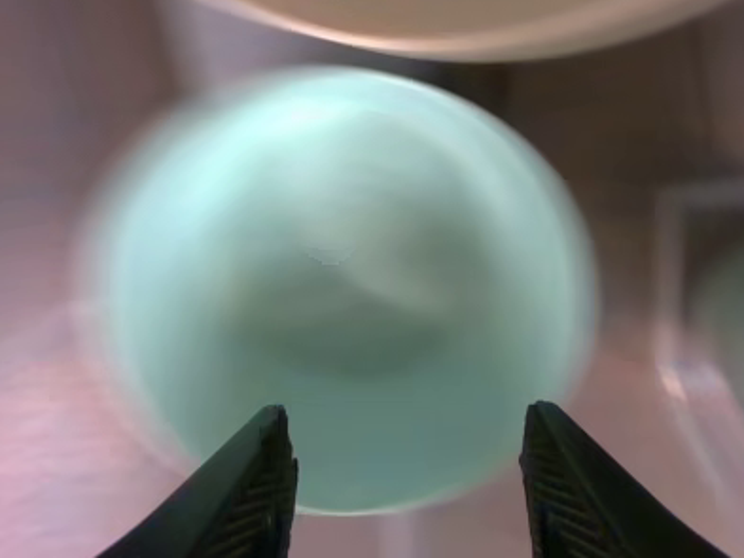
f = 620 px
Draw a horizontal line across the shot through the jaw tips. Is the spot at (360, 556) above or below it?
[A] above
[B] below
B

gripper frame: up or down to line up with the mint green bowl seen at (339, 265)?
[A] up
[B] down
B

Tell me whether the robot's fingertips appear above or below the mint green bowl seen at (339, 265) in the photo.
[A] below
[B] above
A

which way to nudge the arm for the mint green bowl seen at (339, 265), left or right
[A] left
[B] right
A

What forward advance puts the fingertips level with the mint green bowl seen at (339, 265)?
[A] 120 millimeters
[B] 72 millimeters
A

